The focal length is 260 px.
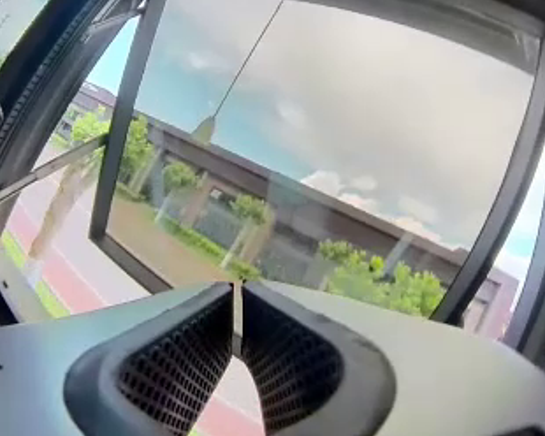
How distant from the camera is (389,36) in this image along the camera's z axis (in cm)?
34.6

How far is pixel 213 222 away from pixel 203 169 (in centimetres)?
10.8

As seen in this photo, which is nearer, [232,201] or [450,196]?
[450,196]

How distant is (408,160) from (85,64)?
0.639 metres

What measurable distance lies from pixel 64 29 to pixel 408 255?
0.727m

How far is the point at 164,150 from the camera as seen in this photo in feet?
1.720

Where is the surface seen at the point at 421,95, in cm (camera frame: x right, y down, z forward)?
(23.3, -17.3, 35.6)

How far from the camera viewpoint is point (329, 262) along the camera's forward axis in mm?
471

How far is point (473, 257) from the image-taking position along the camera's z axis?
382mm

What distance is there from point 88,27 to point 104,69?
0.114 metres

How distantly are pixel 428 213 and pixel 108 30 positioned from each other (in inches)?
27.56

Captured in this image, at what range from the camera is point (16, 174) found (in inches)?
15.42

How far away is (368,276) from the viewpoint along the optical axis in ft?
1.486

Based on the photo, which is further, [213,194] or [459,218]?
[213,194]

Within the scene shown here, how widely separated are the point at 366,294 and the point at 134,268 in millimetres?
518

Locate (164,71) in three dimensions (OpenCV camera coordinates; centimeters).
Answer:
(-22.7, -30.5, 47.2)

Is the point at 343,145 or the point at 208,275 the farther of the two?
the point at 208,275

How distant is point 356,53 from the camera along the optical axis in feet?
1.203

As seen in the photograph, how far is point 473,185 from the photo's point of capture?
363 mm

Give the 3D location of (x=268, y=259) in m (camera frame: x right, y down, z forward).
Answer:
(-0.008, 0.078, 0.508)

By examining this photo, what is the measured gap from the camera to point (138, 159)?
554 mm
